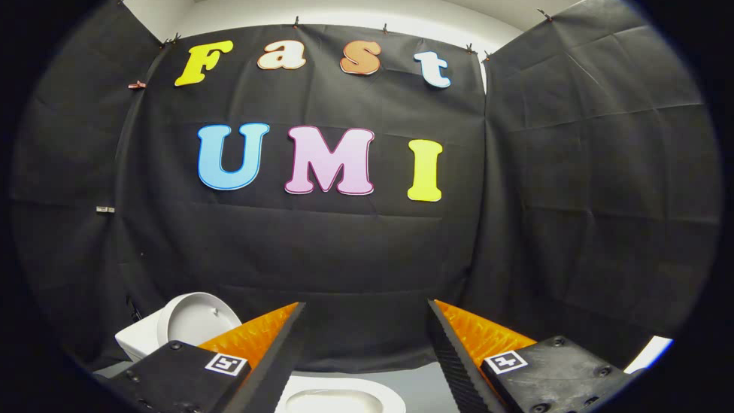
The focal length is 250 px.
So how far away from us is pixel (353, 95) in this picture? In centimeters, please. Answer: ~101.3 centimeters
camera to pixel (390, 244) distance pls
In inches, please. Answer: ~40.5 inches
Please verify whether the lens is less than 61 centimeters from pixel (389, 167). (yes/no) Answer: no
